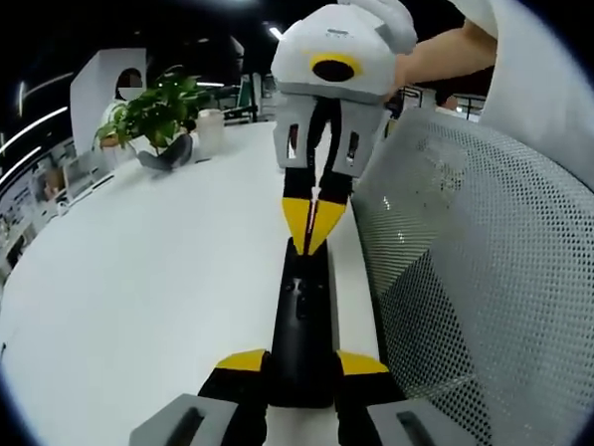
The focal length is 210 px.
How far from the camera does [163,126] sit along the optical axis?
1.551 ft

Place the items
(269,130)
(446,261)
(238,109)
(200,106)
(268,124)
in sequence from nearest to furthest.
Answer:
(446,261), (200,106), (269,130), (268,124), (238,109)

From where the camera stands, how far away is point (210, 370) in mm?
106

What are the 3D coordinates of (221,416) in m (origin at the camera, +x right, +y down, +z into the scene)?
(-0.026, 0.062, 0.043)

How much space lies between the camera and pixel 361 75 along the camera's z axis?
103 millimetres

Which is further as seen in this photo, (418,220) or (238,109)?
(238,109)

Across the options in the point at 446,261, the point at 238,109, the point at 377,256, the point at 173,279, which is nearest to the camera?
the point at 446,261

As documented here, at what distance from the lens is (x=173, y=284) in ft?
0.561

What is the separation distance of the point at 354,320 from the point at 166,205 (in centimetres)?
33.9

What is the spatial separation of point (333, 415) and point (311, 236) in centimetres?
12.5

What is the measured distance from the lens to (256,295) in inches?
6.38

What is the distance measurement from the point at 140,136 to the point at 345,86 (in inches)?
26.46

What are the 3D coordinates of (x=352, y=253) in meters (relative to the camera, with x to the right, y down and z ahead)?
(0.054, 0.029, 0.199)

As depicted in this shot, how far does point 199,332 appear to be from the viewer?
0.429 ft

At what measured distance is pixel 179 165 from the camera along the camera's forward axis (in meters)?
0.526

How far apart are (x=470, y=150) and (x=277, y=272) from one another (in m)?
0.215

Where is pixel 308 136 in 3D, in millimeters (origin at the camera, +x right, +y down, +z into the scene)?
(8, -63, 145)

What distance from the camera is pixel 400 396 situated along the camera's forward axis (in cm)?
5.2

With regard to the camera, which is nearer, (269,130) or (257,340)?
(257,340)

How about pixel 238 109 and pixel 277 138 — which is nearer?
pixel 277 138

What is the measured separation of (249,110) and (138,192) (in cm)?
140.6

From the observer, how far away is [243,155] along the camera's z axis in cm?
53.8

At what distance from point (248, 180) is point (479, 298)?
1.221ft
